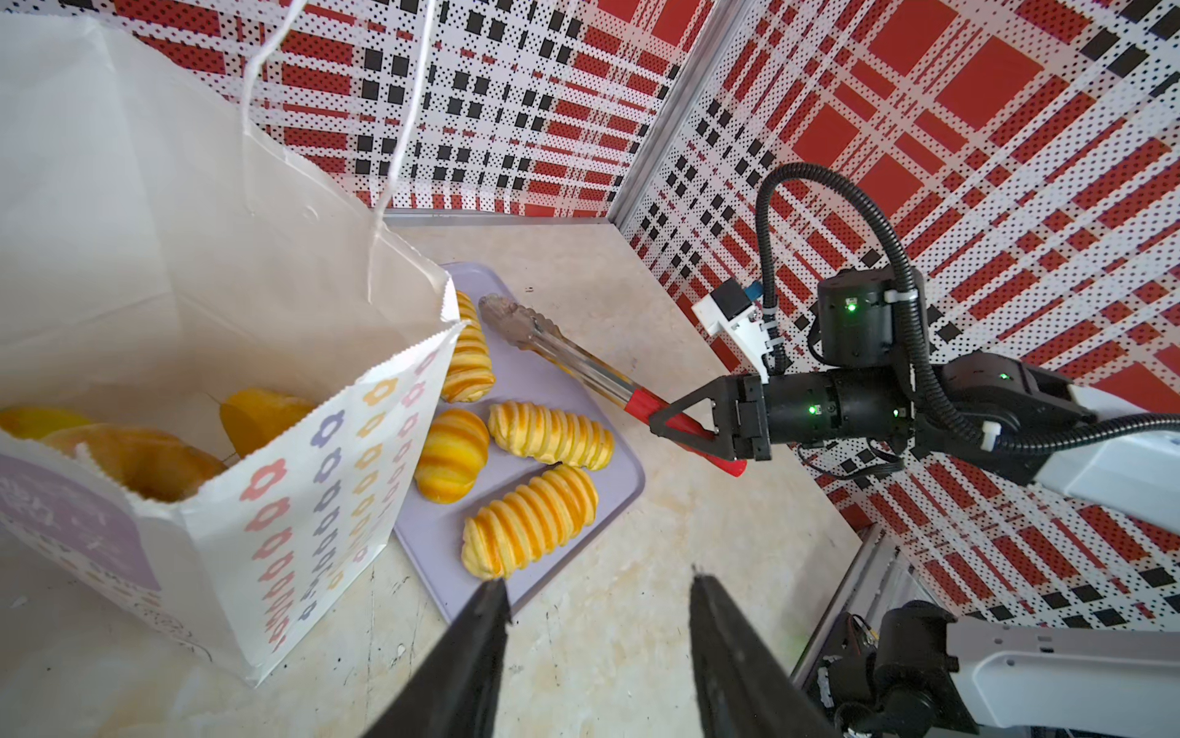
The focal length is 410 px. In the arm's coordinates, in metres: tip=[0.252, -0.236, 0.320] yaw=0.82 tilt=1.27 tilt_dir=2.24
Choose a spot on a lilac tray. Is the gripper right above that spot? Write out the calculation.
Lilac tray: pixel (530, 380)
Where the gripper would land: below the image
Offset right in the image ≈ 0.051 m
Offset up in the image ≈ 0.325 m
Image right, in the arm's axes = (cos(yaw), sin(yaw)) = (cos(0.82), sin(0.82)) = (0.682, 0.731)
Image up, in the arm's axes = (-sin(yaw), cos(yaw)) = (-0.731, 0.682)
Move = offset right × image right + offset up × image up = 0.051 × (0.682, 0.731) + 0.325 × (-0.731, 0.682) = (-0.203, 0.259) m
Target = tip + move = (0.252, -0.236) + (-0.203, 0.259) = (0.049, 0.023) m
Distance to move = √((-0.203)² + 0.259²) = 0.329 m
Lined up (within 0.02 m)? 0.329 ≥ 0.02, so no
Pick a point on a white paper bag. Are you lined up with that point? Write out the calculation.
White paper bag: pixel (194, 278)
Where the gripper would land: below the image
Offset right in the image ≈ -0.212 m
Offset up in the image ≈ 0.200 m
Image right, in the arm's axes = (cos(yaw), sin(yaw)) = (cos(0.82), sin(0.82)) = (0.682, 0.731)
Image up, in the arm's axes = (-sin(yaw), cos(yaw)) = (-0.731, 0.682)
Move = offset right × image right + offset up × image up = -0.212 × (0.682, 0.731) + 0.200 × (-0.731, 0.682) = (-0.291, -0.019) m
Target = tip + move = (0.252, -0.236) + (-0.291, -0.019) = (-0.039, -0.255) m
Distance to move = √((-0.291)² + (-0.019)²) = 0.292 m
Lined up (within 0.02 m)? 0.292 ≥ 0.02, so no
